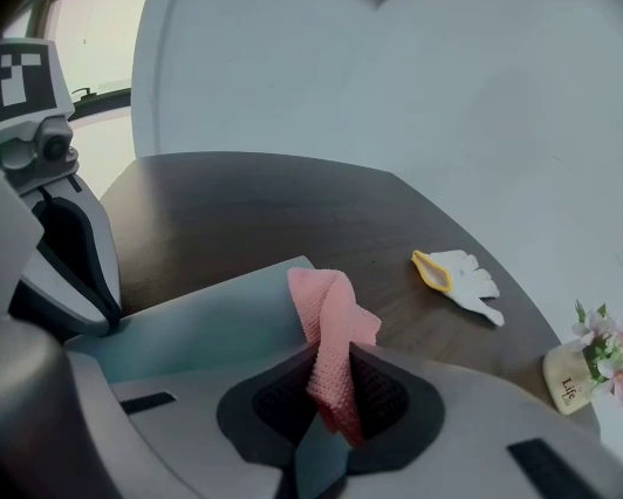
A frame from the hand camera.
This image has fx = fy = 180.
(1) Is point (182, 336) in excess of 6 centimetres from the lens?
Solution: yes
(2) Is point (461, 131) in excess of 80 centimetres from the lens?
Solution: no
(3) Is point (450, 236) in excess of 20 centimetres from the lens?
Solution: yes
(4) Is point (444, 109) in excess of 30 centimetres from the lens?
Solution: yes
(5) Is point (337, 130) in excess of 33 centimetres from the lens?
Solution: yes
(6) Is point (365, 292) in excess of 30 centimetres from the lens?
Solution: no
